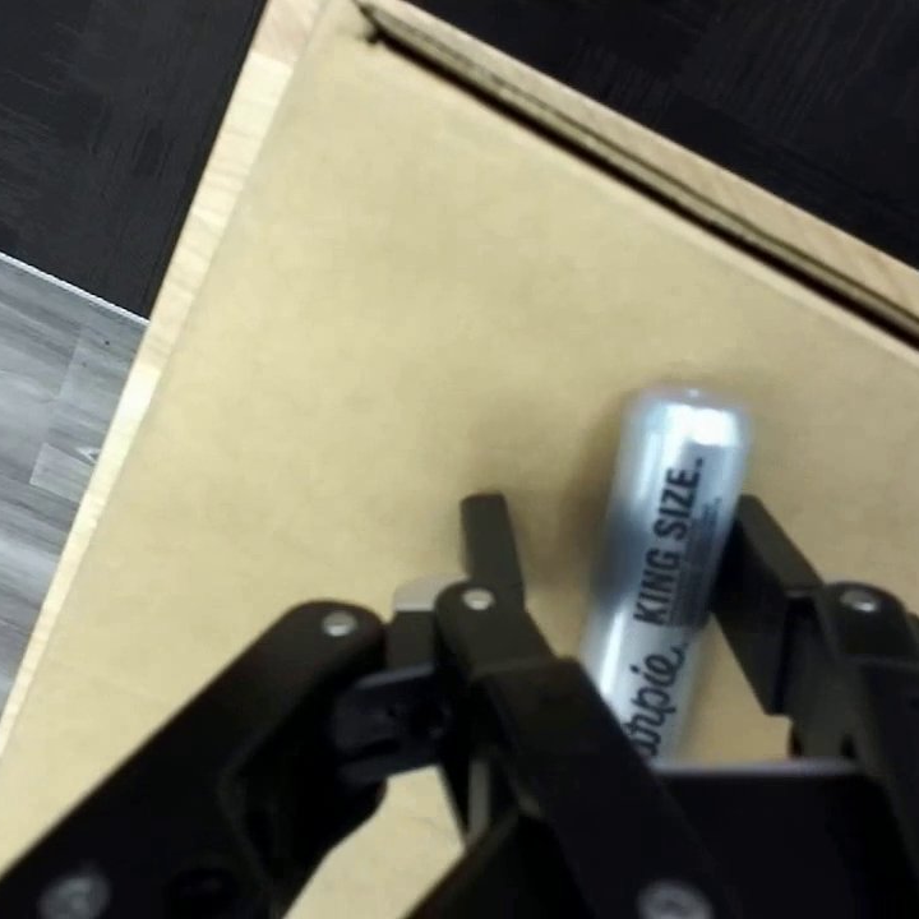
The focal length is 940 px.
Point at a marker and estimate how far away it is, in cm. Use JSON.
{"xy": [669, 536], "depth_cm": 15.8}
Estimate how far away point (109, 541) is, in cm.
17.5
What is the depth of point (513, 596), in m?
0.130
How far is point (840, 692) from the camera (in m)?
0.108
